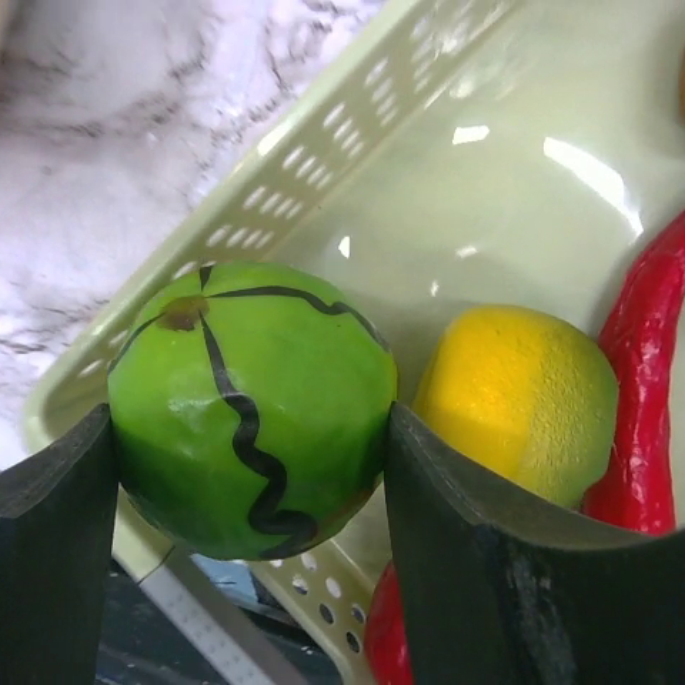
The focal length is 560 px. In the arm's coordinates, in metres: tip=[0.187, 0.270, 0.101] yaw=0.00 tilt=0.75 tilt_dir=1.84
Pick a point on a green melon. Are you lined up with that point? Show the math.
Green melon: pixel (251, 384)
Going straight down, the gripper lands at: (259, 419)
Offset right in the picture ≈ 0.007 m
Offset up in the picture ≈ 0.017 m
Picture right, in the arm's axes = (cos(yaw), sin(yaw)) = (cos(0.00), sin(0.00)) = (1.000, 0.000)
Picture up, in the arm's axes = (-sin(yaw), cos(yaw)) = (0.000, 1.000)
Move = offset right * picture right + offset up * picture up = 0.007 * (1.000, 0.000) + 0.017 * (0.000, 1.000) = (0.007, 0.017) m
Goal = tip + move = (0.187, 0.270) + (0.007, 0.017) = (0.194, 0.287) m
Length of the move = sqrt(0.007^2 + 0.017^2) = 0.018 m
Lined up (within 0.02 m)? 0.018 < 0.02, so yes
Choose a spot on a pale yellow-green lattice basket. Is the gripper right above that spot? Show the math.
Pale yellow-green lattice basket: pixel (403, 57)
Going straight down, the gripper lands at: (259, 419)
Offset right in the picture ≈ 0.035 m
Offset up in the picture ≈ 0.094 m
Picture right, in the arm's axes = (cos(yaw), sin(yaw)) = (cos(0.00), sin(0.00)) = (1.000, 0.000)
Picture up, in the arm's axes = (-sin(yaw), cos(yaw)) = (0.000, 1.000)
Move = offset right * picture right + offset up * picture up = 0.035 * (1.000, 0.000) + 0.094 * (0.000, 1.000) = (0.035, 0.094) m
Goal = tip + move = (0.187, 0.270) + (0.035, 0.094) = (0.222, 0.364) m
Length of the move = sqrt(0.035^2 + 0.094^2) = 0.100 m
Lined up (within 0.02 m)? 0.100 >= 0.02, so no
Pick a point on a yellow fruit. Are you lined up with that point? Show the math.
Yellow fruit: pixel (517, 391)
Going straight down, the gripper lands at: (259, 419)
Offset right in the picture ≈ 0.068 m
Offset up in the picture ≈ 0.004 m
Picture right, in the arm's axes = (cos(yaw), sin(yaw)) = (cos(0.00), sin(0.00)) = (1.000, 0.000)
Picture up, in the arm's axes = (-sin(yaw), cos(yaw)) = (0.000, 1.000)
Move = offset right * picture right + offset up * picture up = 0.068 * (1.000, 0.000) + 0.004 * (0.000, 1.000) = (0.068, 0.004) m
Goal = tip + move = (0.187, 0.270) + (0.068, 0.004) = (0.255, 0.274) m
Length of the move = sqrt(0.068^2 + 0.004^2) = 0.068 m
Lined up (within 0.02 m)? 0.068 >= 0.02, so no
